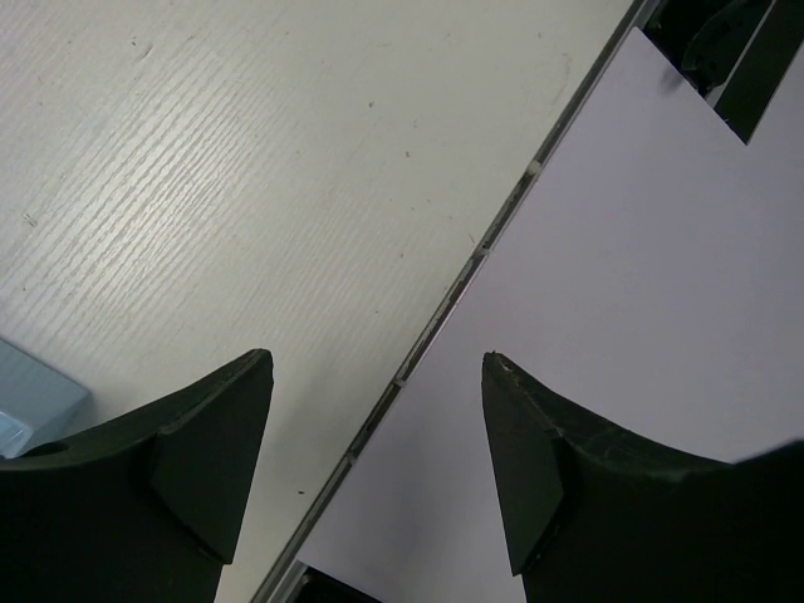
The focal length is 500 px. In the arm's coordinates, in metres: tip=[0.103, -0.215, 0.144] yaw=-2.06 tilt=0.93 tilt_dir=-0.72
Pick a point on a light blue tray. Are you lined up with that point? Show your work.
Light blue tray: pixel (32, 402)
Going straight down, the gripper lands at: (313, 338)
Gap right in the picture ≈ -0.121 m
Gap up in the picture ≈ -0.022 m
Picture right, in the arm's axes = (cos(yaw), sin(yaw)) = (cos(-2.06), sin(-2.06)) = (-0.470, -0.883)
Picture up, in the arm's axes = (-sin(yaw), cos(yaw)) = (0.883, -0.470)
Move = gap right × picture right + gap up × picture up = -0.121 × (-0.470, -0.883) + (-0.022) × (0.883, -0.470) = (0.037, 0.117) m
New position = tip + move = (0.103, -0.215) + (0.037, 0.117) = (0.140, -0.098) m
Distance to move = √(0.037² + 0.117²) = 0.123 m
Lined up (within 0.02 m)? 0.123 ≥ 0.02, so no
